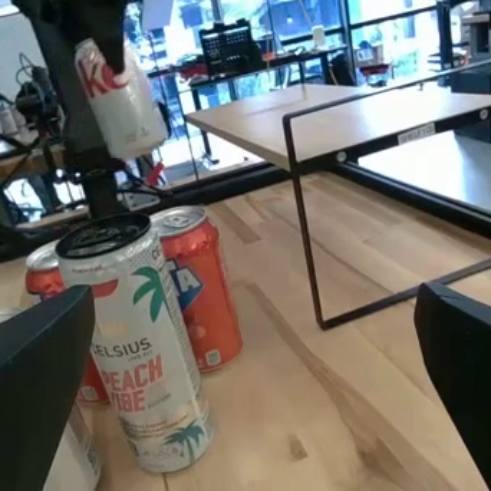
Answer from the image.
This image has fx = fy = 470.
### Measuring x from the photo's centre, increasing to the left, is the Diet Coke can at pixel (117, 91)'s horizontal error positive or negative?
Positive

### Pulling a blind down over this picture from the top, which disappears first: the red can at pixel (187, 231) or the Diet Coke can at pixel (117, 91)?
The Diet Coke can

